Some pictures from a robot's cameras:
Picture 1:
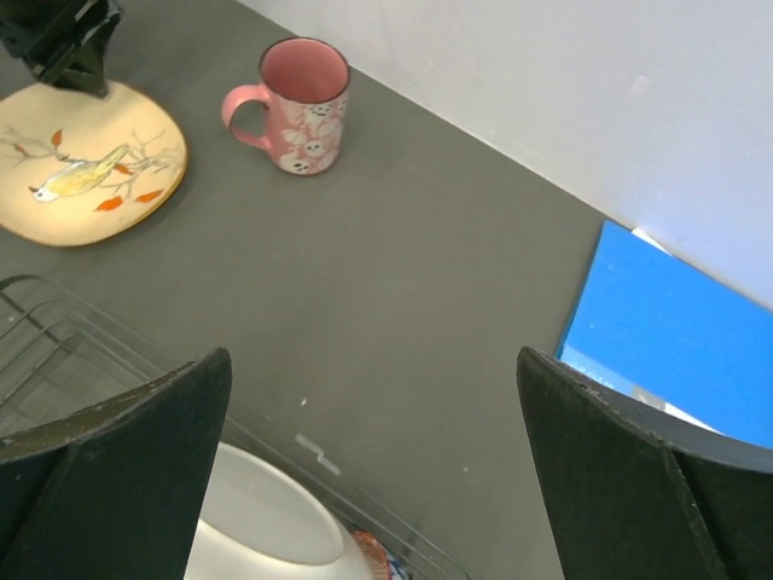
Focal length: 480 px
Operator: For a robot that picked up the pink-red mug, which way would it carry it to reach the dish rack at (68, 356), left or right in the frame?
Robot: Left.
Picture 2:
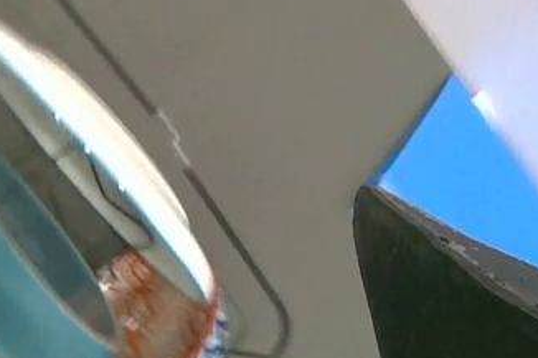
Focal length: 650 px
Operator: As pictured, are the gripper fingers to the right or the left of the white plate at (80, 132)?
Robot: Right.
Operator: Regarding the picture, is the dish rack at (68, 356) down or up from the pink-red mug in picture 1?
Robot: Down.
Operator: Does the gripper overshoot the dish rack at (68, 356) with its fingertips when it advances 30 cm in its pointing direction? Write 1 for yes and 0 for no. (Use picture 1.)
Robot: 1
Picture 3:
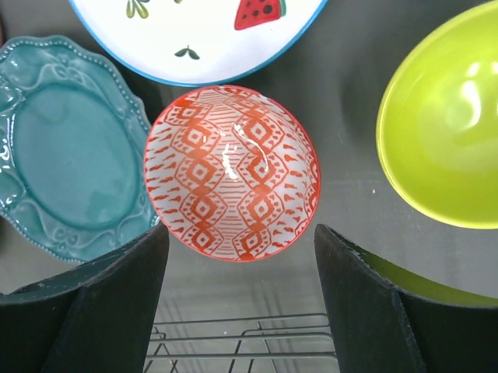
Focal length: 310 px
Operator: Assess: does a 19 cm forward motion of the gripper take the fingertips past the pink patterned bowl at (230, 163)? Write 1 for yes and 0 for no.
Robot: 1
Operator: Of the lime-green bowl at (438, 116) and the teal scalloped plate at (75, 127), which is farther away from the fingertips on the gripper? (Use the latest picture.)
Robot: The teal scalloped plate.
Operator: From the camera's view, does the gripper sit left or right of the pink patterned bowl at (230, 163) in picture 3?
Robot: Right.
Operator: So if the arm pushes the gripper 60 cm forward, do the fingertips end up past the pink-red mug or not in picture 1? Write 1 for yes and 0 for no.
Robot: 1
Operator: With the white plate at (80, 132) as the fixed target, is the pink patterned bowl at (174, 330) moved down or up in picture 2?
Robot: Up.
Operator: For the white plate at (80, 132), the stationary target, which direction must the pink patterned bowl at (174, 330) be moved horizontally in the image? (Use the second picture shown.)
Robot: Left.
